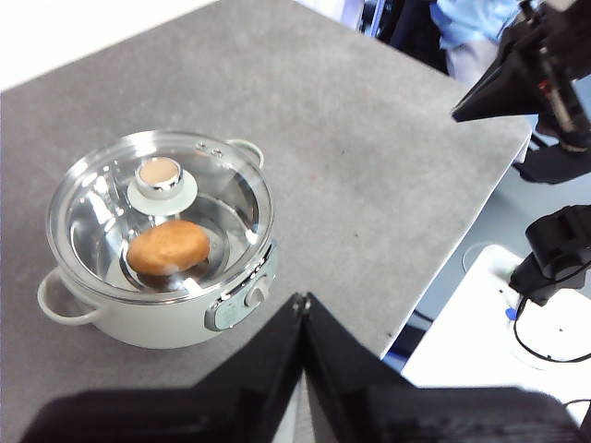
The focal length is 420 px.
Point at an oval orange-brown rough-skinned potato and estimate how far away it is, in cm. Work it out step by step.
Position in the image: (175, 245)
Edge pixels: (129, 265), (205, 233)
Span in the image = √((205 − 129)² + (265 − 233)²) = 82 px
True span ≈ 9.6 cm
Depth = focal length × true span / span in the image = 420 × 9.6 / 82 = 49.2 cm
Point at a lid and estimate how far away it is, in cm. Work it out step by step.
Position in the image: (157, 177)
Edge pixels: (48, 217), (271, 217)
Span in the image = 271 − 48 = 223 px
True span ≈ 23.4 cm
Depth = focal length × true span / span in the image = 420 × 23.4 / 223 = 44.1 cm
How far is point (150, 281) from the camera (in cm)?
50.8
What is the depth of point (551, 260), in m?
0.542
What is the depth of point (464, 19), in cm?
141.8
